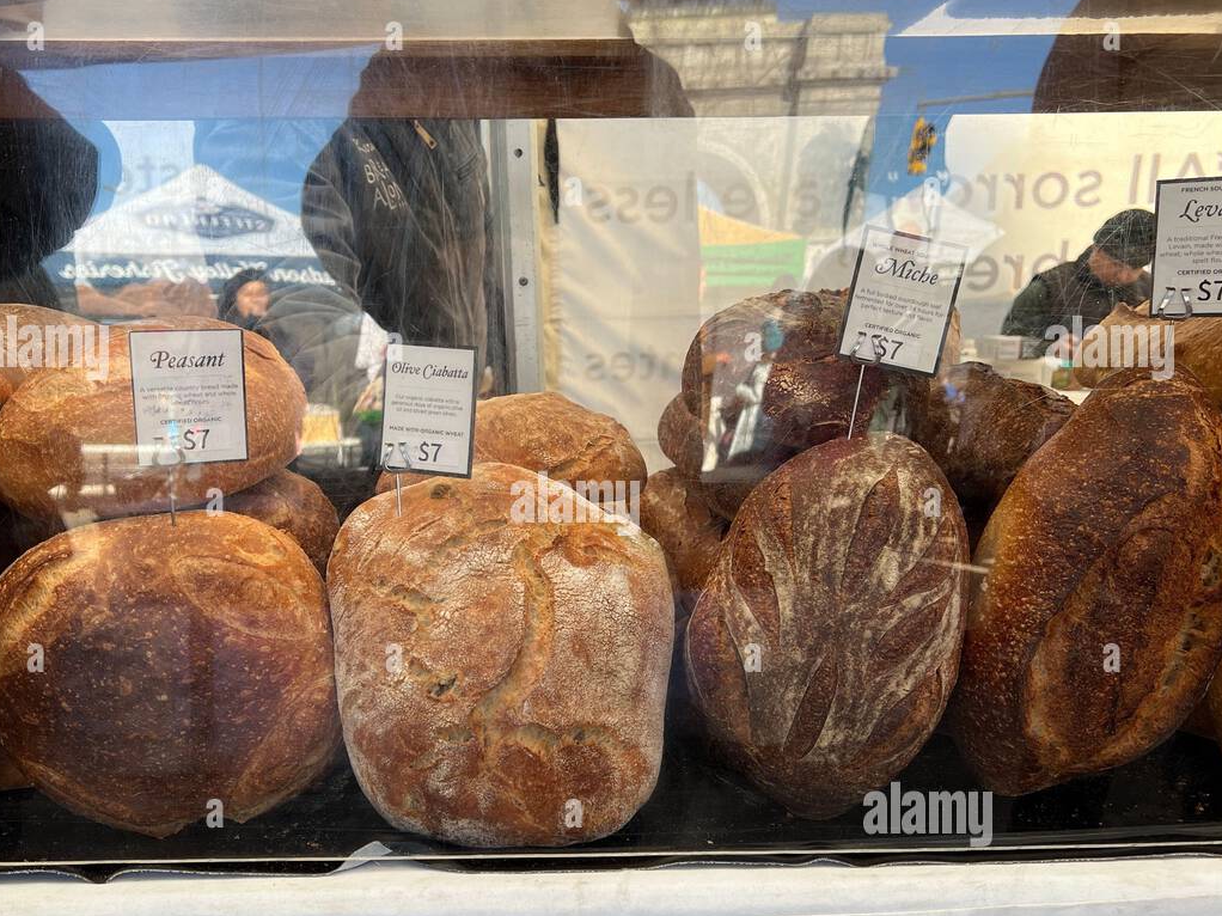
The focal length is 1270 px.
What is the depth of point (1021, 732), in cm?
73.7
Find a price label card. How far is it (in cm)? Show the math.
Position in the image: (902, 300)
Edge pixels: (885, 368), (917, 238)
Size in pixels = sqrt((917 - 885)^2 + (368 - 238)^2) = 134 px
True size ≈ 8.1 cm
Depth = focal length * true size / size in pixels = 1270 * 8.1 / 134 = 76.8 cm
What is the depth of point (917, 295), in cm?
75.9
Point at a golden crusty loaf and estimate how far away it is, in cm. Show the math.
Position in the image: (1104, 587)
Edge pixels: (1014, 793), (1195, 379)
Size in pixels = sqrt((1195 - 1014)^2 + (793 - 379)^2) = 452 px
True size ≈ 25.8 cm
Depth = focal length * true size / size in pixels = 1270 * 25.8 / 452 = 72.5 cm
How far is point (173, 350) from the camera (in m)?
0.736
